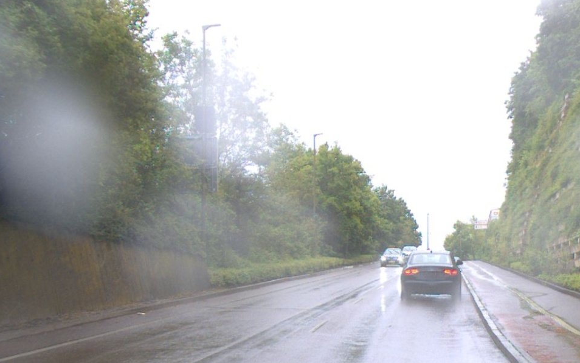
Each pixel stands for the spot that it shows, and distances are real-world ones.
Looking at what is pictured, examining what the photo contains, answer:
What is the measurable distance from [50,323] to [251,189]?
74.5 ft

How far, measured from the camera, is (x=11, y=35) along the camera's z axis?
14.1 metres

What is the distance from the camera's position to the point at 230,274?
33052 mm

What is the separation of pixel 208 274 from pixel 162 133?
15.9ft

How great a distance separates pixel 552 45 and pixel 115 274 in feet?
169

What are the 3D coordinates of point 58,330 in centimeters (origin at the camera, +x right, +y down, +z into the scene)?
(-401, 247, 1750)

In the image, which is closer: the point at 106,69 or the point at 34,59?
the point at 34,59

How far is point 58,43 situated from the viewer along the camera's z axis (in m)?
14.4

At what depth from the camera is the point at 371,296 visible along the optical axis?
28.6 meters

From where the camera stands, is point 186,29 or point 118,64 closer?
point 118,64

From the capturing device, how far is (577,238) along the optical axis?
33.4 m

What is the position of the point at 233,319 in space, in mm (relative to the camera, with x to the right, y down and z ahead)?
(-1121, 2646, 19870)

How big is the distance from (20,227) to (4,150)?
1.50 meters

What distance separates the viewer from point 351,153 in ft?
236

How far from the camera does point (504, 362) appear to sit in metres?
12.7

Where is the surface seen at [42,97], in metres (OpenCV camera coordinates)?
(-3.63, -1.18, 15.12)

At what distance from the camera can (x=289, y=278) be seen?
41.7m

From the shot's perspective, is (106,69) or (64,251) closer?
(106,69)

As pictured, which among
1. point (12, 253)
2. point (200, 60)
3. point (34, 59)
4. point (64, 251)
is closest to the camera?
point (34, 59)

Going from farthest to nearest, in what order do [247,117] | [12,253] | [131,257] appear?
[247,117]
[131,257]
[12,253]

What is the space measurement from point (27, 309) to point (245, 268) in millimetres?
18453

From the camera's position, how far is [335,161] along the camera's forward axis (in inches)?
2824

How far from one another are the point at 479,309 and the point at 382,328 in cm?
563
